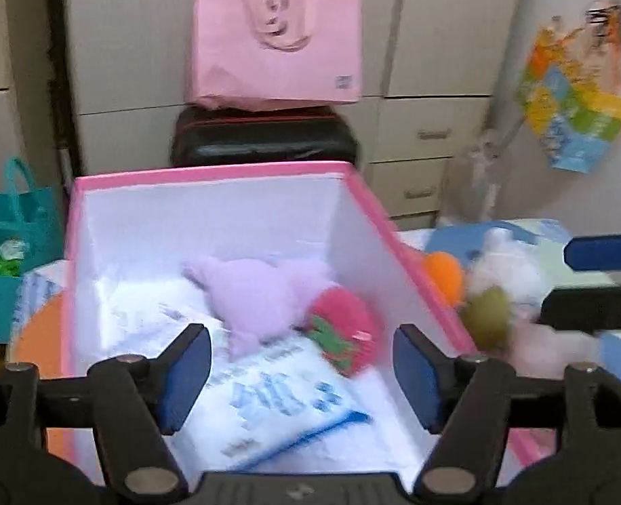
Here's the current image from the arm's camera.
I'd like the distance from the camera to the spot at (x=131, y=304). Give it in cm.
38.6 cm, roughly.
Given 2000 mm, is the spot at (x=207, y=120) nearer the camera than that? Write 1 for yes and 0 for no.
1
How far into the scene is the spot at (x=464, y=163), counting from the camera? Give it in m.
Around 1.317 m.
